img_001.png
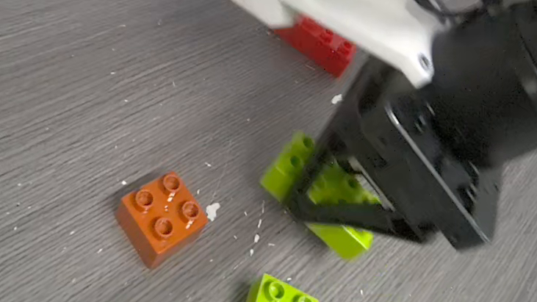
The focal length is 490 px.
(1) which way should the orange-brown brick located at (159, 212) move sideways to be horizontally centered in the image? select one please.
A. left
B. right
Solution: B
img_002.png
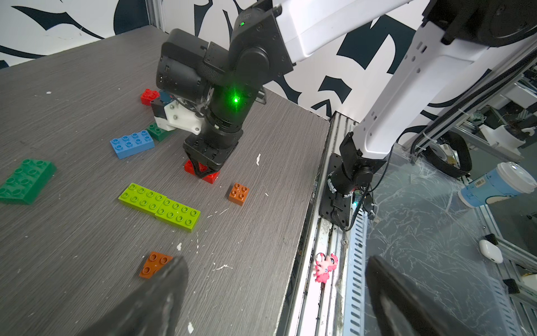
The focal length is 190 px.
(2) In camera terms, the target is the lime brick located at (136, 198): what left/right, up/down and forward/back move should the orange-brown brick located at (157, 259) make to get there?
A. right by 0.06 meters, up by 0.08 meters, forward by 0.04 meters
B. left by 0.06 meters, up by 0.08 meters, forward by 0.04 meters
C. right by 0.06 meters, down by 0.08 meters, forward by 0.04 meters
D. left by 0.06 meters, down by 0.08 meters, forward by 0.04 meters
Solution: B
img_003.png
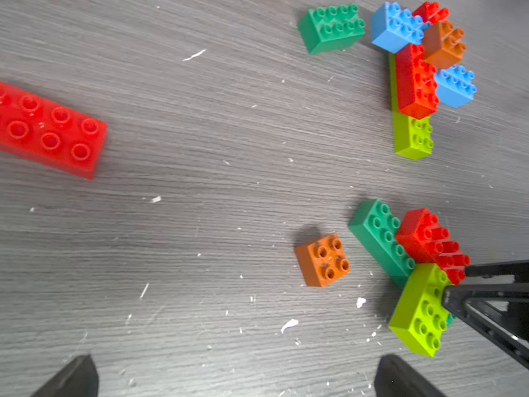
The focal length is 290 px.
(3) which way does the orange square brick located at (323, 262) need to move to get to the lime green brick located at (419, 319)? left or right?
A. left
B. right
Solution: B
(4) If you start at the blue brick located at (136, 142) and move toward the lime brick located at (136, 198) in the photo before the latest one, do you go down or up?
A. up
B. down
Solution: B
